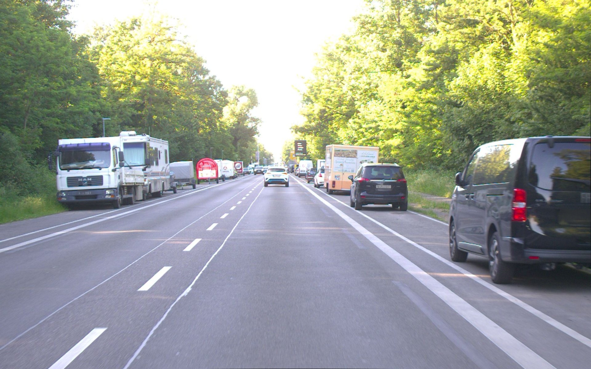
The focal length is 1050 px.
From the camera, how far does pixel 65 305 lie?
11.6 meters

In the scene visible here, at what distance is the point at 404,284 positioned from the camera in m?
13.7

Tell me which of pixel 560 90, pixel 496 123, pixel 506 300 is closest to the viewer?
pixel 506 300

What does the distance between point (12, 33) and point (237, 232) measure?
3437 cm

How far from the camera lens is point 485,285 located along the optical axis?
1374 centimetres

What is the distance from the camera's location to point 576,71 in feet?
108

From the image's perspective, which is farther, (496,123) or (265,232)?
(496,123)

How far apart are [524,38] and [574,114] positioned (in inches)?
627

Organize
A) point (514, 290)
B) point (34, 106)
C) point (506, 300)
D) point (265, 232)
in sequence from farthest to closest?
point (34, 106) > point (265, 232) > point (514, 290) > point (506, 300)

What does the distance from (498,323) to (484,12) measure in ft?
149

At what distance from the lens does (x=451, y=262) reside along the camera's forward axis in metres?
16.9

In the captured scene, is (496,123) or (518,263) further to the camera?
(496,123)

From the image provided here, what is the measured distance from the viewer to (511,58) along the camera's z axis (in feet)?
158

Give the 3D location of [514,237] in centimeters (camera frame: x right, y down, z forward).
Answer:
(272, 70, 1303)

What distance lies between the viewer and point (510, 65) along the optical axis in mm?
48106

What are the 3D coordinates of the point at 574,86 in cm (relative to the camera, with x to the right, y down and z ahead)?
(934, -312, 3502)

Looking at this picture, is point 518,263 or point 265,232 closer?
point 518,263

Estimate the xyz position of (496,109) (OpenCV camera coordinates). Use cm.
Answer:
(901, -314, 4682)

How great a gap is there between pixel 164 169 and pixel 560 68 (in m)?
24.0

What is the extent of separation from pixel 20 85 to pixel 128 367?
164ft

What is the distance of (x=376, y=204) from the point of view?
3734cm

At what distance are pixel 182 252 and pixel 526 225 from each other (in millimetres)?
7269

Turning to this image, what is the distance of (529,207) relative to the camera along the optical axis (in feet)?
42.1
